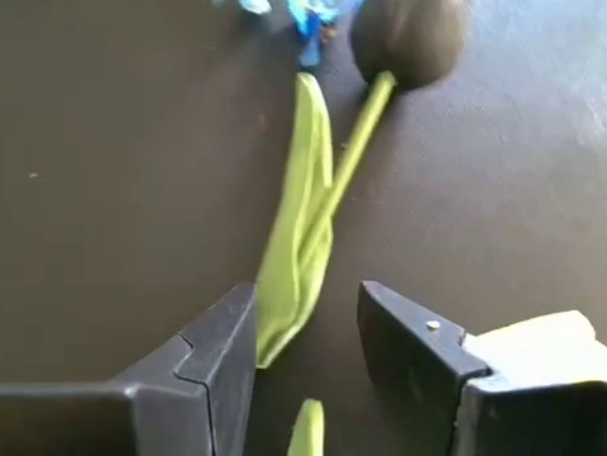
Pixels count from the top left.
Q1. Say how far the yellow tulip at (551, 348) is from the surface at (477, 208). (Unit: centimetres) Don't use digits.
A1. Five centimetres.

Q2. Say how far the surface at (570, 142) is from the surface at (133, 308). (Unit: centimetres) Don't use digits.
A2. Fifteen centimetres.

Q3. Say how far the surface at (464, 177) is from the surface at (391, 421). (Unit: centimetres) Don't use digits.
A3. Eight centimetres.

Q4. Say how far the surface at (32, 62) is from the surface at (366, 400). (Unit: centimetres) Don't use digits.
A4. Sixteen centimetres.

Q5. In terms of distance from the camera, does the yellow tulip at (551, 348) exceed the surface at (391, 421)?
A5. Yes.

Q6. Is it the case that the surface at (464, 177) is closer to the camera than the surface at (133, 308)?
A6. No.

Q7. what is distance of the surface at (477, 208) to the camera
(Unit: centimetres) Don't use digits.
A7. Thirteen centimetres.

